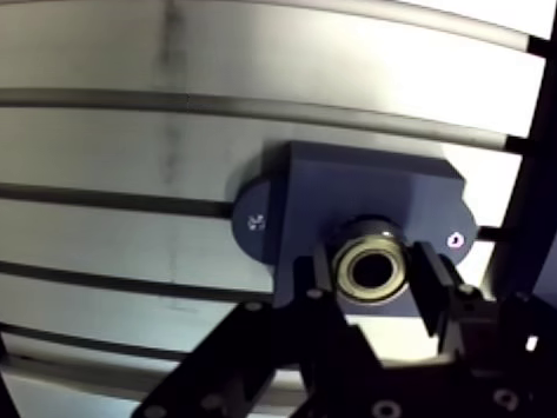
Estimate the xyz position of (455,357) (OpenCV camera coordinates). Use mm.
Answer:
(46, 39, 107)

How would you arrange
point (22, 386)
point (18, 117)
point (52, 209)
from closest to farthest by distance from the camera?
point (18, 117) → point (52, 209) → point (22, 386)

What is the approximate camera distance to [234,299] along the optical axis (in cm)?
23.8

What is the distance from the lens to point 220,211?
217 millimetres

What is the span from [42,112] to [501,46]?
21.1 centimetres

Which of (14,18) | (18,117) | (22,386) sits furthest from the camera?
(22,386)

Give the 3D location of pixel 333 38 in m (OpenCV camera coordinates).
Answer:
(0.022, -0.070, 0.175)

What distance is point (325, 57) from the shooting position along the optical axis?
0.587 ft

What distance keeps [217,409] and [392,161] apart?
128mm

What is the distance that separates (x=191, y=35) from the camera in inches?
6.85

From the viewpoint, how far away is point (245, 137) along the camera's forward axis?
0.195 meters

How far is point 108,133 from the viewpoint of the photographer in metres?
0.193

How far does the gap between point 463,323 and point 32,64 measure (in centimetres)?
19.9

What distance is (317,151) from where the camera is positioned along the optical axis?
18.6 cm

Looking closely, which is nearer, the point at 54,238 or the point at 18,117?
the point at 18,117

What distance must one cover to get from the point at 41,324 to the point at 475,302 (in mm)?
243

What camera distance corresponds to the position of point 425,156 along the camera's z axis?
19.9cm

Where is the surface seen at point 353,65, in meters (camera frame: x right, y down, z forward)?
(0.031, -0.060, 0.180)

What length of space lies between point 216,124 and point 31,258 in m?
0.132

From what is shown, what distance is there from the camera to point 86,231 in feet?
0.711

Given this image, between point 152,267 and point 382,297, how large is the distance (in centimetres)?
11.7

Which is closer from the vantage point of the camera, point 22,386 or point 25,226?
point 25,226

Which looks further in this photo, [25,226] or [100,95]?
[25,226]
